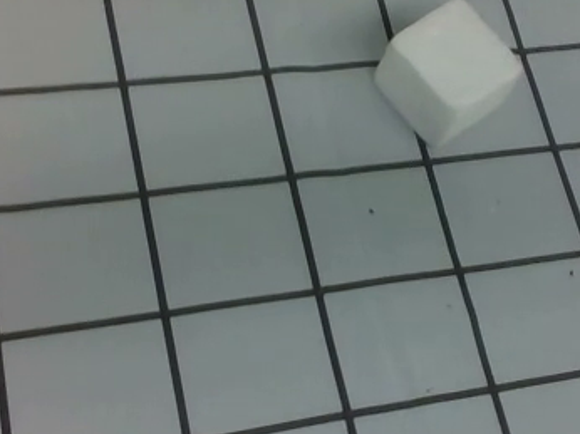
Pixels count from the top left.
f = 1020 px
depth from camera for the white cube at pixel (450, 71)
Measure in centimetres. 35 cm
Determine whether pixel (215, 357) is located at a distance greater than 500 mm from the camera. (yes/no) no
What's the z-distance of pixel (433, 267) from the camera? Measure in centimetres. 36 cm
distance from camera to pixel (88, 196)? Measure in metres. 0.34 m
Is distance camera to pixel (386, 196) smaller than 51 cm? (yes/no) yes
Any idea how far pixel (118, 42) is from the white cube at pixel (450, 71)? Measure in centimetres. 12 cm
